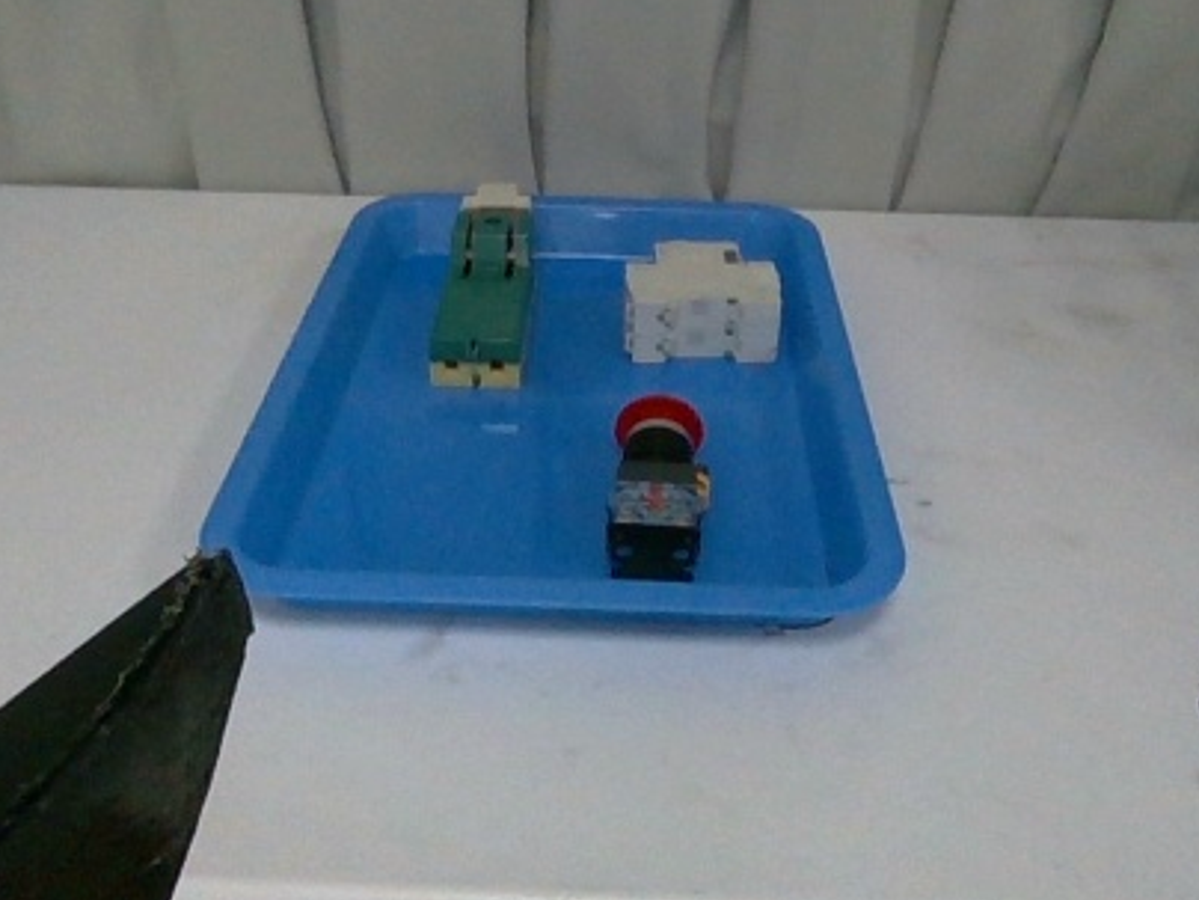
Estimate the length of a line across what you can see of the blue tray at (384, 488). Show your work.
Real size ≈ 26.2 cm
Edges: (265, 395), (867, 419)
Size in the image = √((867 − 265)² + (419 − 395)²) = 602 px
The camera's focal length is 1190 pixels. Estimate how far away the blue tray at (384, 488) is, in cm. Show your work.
Distance from the camera = focal length × real size ÷ size in the image = 1190 × 26.2 ÷ 602 = 51.8 cm
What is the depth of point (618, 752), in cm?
40.2
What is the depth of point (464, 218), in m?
0.638
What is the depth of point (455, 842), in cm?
37.2
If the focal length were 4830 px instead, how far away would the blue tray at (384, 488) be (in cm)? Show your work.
Distance from the camera = focal length × real size ÷ size in the image = 4830 × 26.2 ÷ 602 = 210.2 cm
